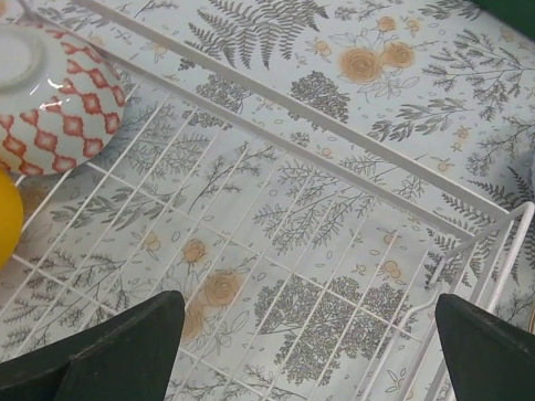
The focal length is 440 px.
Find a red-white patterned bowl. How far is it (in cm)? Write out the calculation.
Location: (45, 95)
Opposite edges: (46, 24), (46, 173)
Size in pixels = 173 - 24 = 149 px
True size: about 10.3 cm
Depth = focal length * true size / size in pixels = 440 * 10.3 / 149 = 30.4 cm
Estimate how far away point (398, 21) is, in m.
0.434
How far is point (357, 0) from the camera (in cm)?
43.7
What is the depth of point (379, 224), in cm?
37.6
